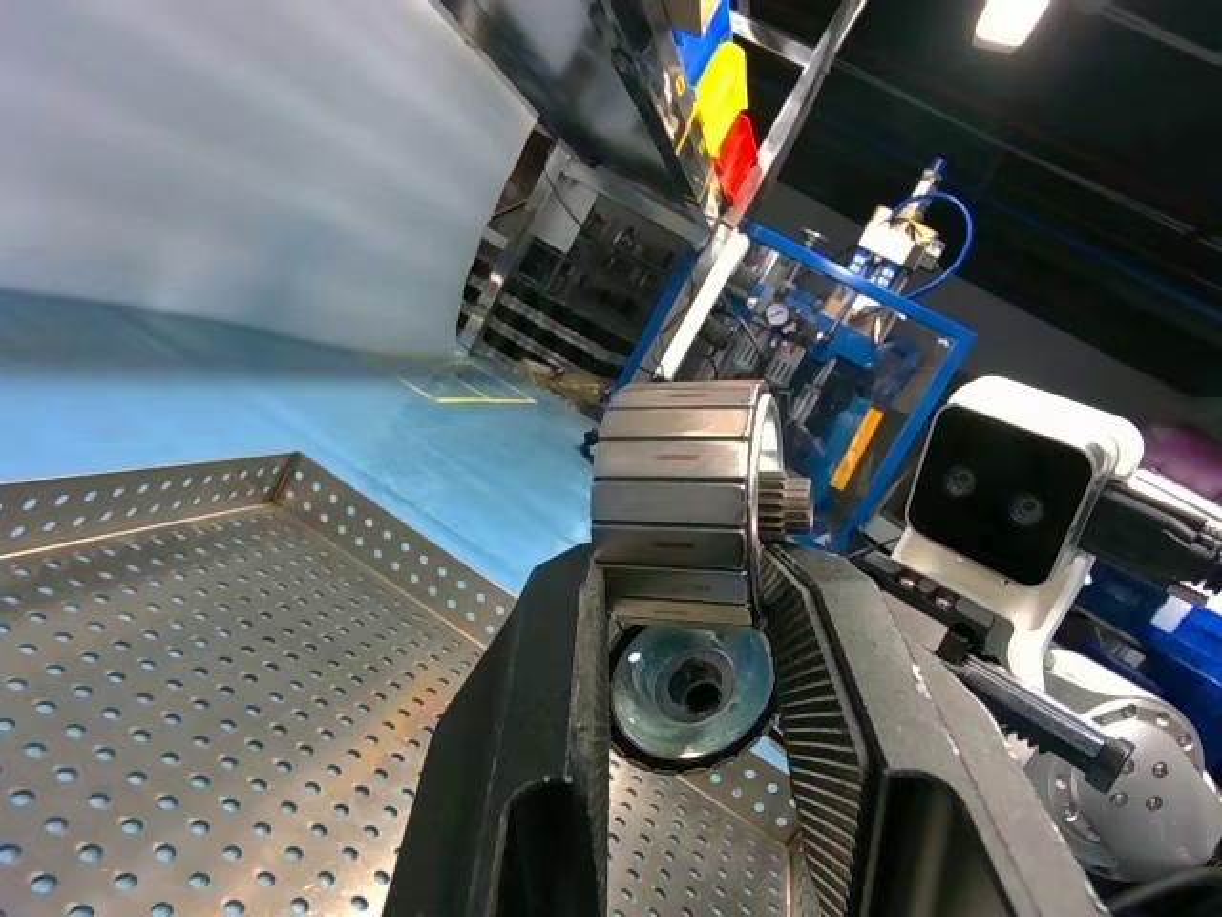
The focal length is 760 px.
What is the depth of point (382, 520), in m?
0.486
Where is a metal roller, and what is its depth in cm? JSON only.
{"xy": [694, 488], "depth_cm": 9.5}
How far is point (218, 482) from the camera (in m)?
0.436
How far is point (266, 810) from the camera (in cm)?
27.9
